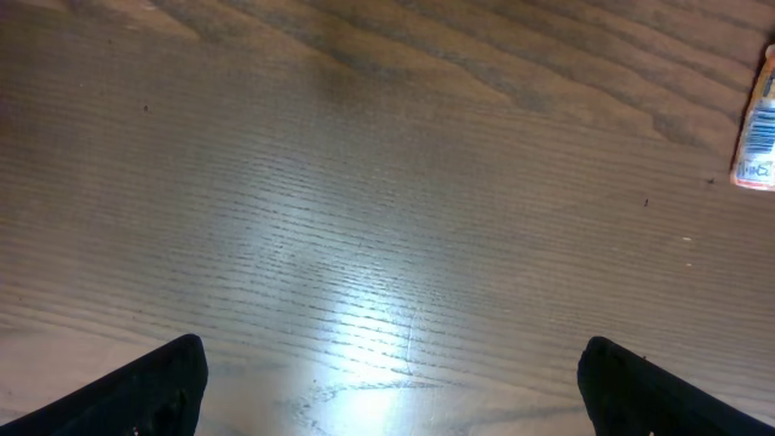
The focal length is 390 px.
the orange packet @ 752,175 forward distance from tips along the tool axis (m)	0.150
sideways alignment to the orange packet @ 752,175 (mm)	217 to the right
